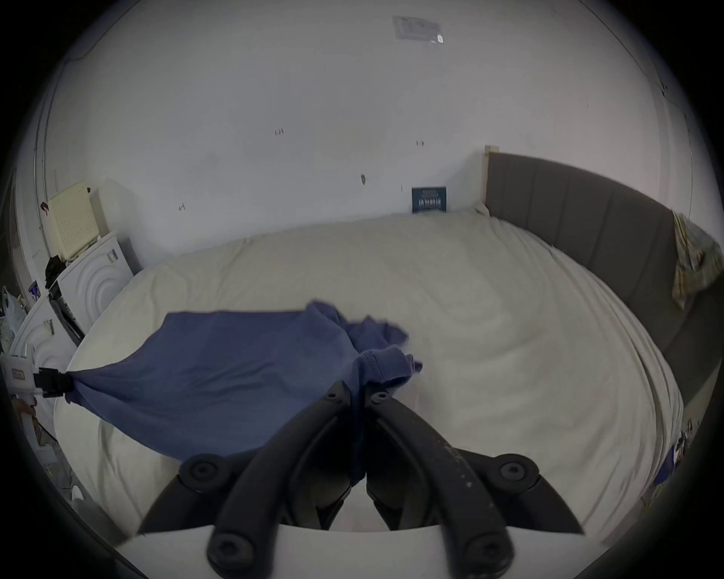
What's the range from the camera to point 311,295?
Maybe 18.3 inches.
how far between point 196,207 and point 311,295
About 37.4 inches.
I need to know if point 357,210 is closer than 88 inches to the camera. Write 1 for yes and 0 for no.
1
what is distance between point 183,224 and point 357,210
Close to 38.2 inches.
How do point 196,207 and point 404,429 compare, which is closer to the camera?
Point 404,429 sits closer.
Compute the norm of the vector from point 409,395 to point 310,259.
I'd say 18.7 inches.
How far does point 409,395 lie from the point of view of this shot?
10.3 inches, roughly.
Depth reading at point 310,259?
I'd estimate 24.2 inches.
